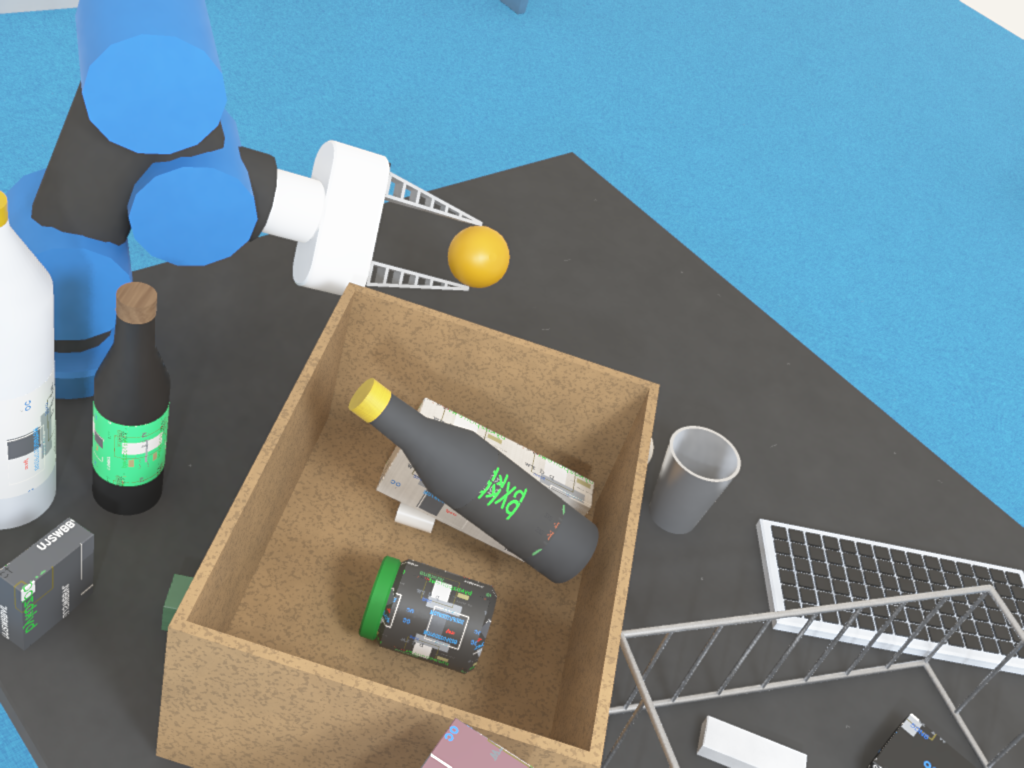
Query: How far is the bottle @ 131,409 from the jar @ 429,614, in mm?
Result: The segment joining the bottle @ 131,409 and the jar @ 429,614 has a length of 292 mm.
Query: Which is closer: the bottle @ 131,409, the cylinder @ 414,518?
Result: The nearer to the camera, of the bottle @ 131,409 and the cylinder @ 414,518, is the bottle.
Query: From this vantage point, how far off is the jar @ 429,614, in mm?
Result: The estimated depth of the jar @ 429,614 from the camera is 948 mm.
Query: which one closer to camera, the spot at pixel 509,157 or the cup @ 687,489?
Result: Looking at the spot at pixel 509,157 and the cup @ 687,489, the camera sits closer to the cup @ 687,489.
Query: How far back is the spot at pixel 671,516 relative to the spot at pixel 178,567, as seen by the camera, in mm?
Result: Relative to the camera, the spot at pixel 671,516 is deeper than the spot at pixel 178,567 by 158 mm.
Query: How far is the spot at pixel 677,646 from me, looking through this camera, in mm?
Result: From where the picture was taken, the spot at pixel 677,646 is about 1079 mm away.
Query: How far is the cylinder @ 414,518 away from the spot at pixel 509,157, in mm?
Result: The distance of the cylinder @ 414,518 from the spot at pixel 509,157 is about 2207 mm.
Query: What is the depth value of the spot at pixel 473,543, in mm?
Result: The camera sees the spot at pixel 473,543 at a depth of 1102 mm.
